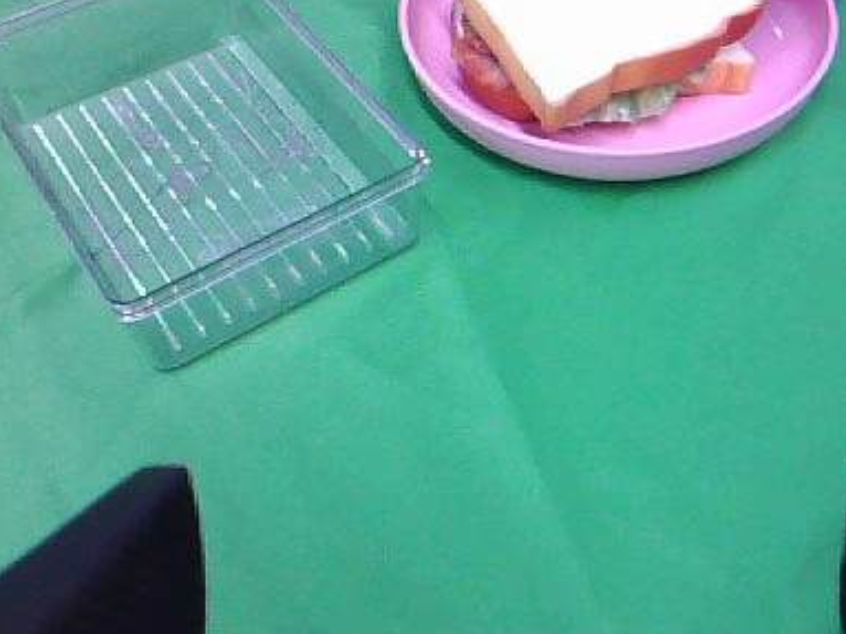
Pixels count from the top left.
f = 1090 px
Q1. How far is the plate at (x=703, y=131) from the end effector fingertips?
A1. 40.3 cm

